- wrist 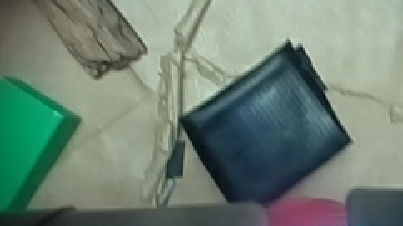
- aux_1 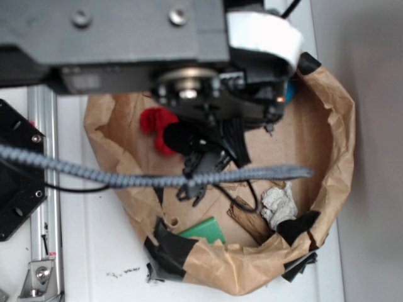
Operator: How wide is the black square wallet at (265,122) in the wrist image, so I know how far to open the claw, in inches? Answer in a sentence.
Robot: Width-wise, the black square wallet at (265,122) in the wrist image comes in at 1.9 in.
